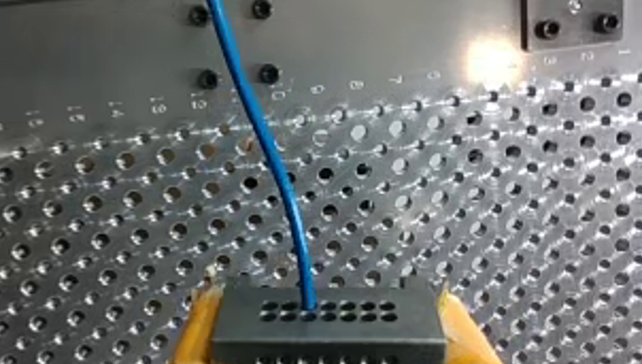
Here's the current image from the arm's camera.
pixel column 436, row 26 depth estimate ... 327 mm.
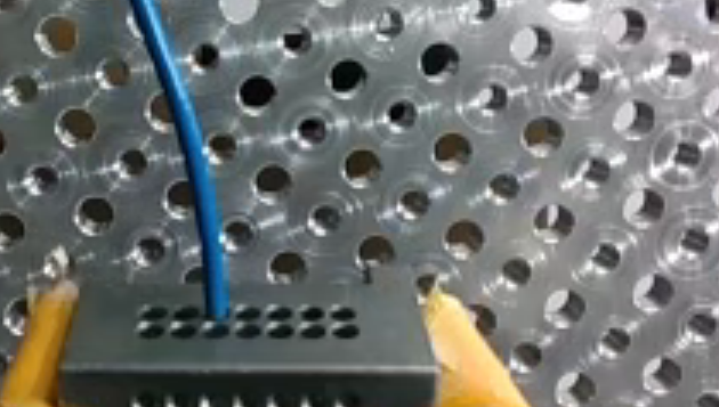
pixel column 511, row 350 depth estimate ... 242 mm.
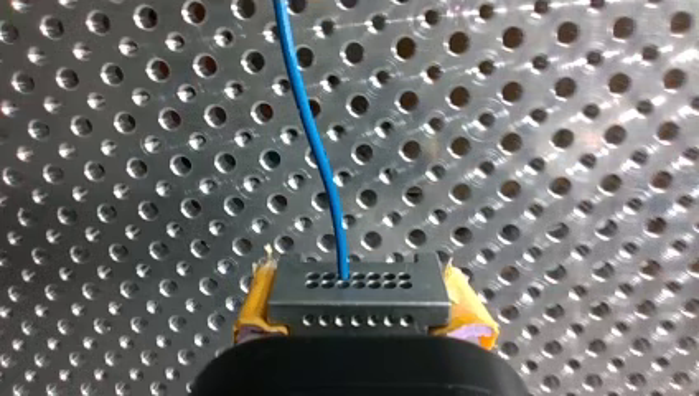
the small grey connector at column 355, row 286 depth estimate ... 115 mm.
